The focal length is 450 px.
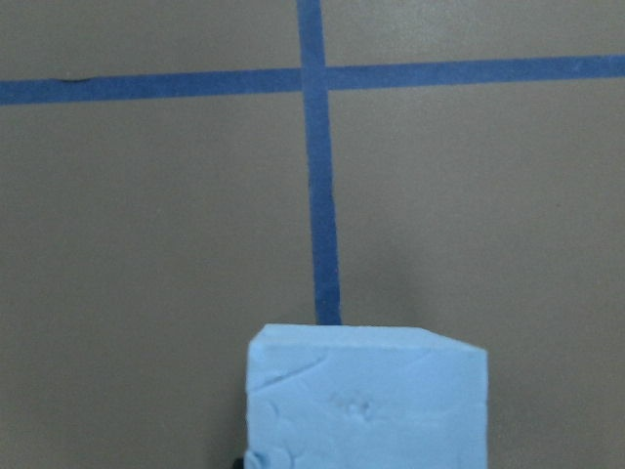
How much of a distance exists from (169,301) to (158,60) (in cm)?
9.7

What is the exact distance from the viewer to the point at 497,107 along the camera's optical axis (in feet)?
0.61

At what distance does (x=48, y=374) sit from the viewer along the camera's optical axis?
16.9 cm

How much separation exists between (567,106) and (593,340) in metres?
0.10

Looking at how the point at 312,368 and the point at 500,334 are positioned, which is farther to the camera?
the point at 500,334

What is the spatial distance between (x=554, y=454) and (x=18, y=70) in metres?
0.26

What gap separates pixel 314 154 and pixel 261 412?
10.3 centimetres

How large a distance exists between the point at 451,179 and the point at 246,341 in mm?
103

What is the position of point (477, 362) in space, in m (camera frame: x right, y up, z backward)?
(0.042, -0.033, -0.115)

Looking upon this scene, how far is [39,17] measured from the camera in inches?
7.19

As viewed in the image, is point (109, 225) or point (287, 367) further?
point (109, 225)

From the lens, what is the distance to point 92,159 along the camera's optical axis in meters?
0.18

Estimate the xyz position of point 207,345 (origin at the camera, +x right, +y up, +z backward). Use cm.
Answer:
(-4.0, -4.3, -17.2)

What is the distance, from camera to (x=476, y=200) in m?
0.18

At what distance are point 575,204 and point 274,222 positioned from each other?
0.400ft

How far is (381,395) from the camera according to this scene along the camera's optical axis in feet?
0.37

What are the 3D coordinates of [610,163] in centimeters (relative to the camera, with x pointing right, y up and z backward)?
(12.2, 2.8, -18.4)

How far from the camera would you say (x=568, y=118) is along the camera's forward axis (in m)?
0.19

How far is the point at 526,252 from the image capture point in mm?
180

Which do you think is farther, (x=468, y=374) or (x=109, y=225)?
(x=109, y=225)

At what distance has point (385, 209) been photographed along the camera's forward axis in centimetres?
18.0
